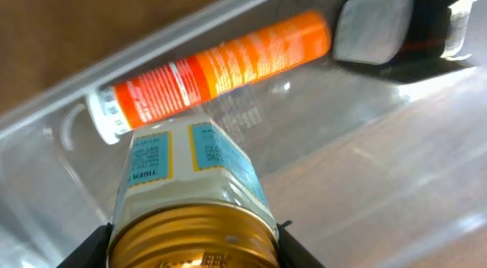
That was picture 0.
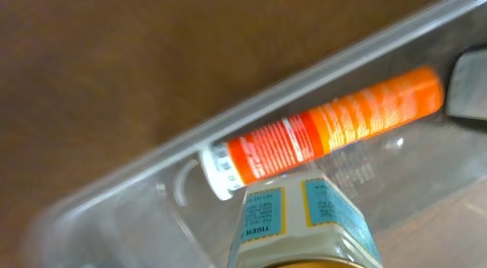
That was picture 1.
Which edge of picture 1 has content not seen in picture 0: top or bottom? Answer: Top.
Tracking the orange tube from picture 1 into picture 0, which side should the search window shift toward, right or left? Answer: Left.
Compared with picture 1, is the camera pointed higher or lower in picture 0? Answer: Lower.
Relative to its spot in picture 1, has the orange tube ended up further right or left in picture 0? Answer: Left.
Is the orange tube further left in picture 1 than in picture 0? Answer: No.
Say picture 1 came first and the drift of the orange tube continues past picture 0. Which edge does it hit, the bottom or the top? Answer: The top.
